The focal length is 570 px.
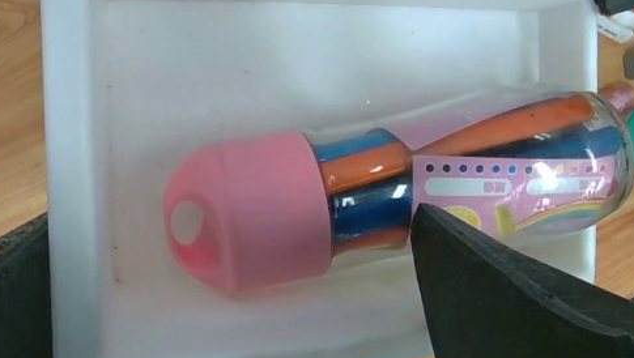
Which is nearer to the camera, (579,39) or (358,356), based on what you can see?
(358,356)

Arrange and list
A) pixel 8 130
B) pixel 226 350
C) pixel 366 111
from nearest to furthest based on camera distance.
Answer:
pixel 226 350 → pixel 366 111 → pixel 8 130

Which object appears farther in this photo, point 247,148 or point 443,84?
point 443,84

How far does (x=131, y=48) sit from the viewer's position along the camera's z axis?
152 mm

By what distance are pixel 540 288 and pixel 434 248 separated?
40 millimetres

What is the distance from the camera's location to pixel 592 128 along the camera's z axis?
0.165 metres

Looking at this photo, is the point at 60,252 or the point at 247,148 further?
the point at 247,148

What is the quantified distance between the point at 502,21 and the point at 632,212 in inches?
14.48

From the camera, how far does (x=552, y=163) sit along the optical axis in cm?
16.0

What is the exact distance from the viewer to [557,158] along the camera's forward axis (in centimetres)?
16.1

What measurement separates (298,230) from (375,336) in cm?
3.3

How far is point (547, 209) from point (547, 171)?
0.011 metres

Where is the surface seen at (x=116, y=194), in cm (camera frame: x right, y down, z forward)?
(-5.5, 0.4, 15.0)

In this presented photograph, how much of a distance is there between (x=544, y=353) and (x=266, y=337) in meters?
0.071

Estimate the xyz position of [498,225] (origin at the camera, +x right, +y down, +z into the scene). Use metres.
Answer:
(0.049, 0.012, 0.160)

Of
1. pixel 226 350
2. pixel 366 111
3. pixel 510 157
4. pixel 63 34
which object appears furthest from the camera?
pixel 366 111

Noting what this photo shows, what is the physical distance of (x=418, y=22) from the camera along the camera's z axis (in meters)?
0.184

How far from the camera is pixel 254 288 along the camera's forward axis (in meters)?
0.145

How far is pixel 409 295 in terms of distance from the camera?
162 millimetres

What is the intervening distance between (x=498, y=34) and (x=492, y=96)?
2.9 centimetres

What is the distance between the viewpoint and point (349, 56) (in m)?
0.176

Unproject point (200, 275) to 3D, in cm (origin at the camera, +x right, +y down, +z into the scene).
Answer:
(-3.0, 2.4, 14.4)

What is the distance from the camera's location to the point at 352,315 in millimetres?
152
